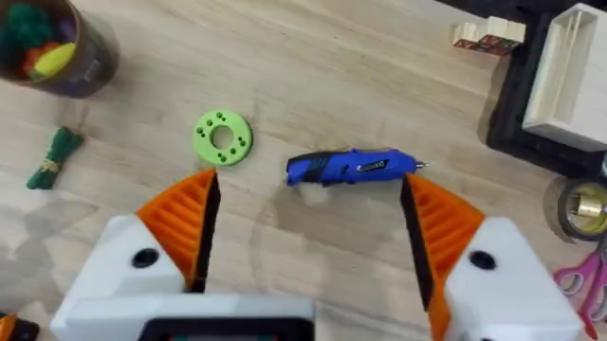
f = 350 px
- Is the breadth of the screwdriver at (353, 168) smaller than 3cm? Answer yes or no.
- no
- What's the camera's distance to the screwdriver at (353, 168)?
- 52.1cm
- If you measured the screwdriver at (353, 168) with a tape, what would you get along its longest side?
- 20.5cm
